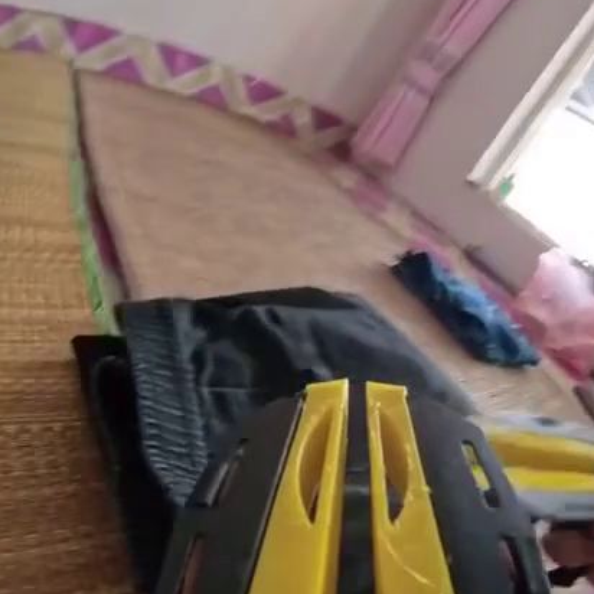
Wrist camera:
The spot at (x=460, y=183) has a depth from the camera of 1.84 meters.
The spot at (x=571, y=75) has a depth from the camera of 1.56 meters.
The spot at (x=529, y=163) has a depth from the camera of 1.71 meters.
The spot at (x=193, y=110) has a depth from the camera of 1.49 meters.
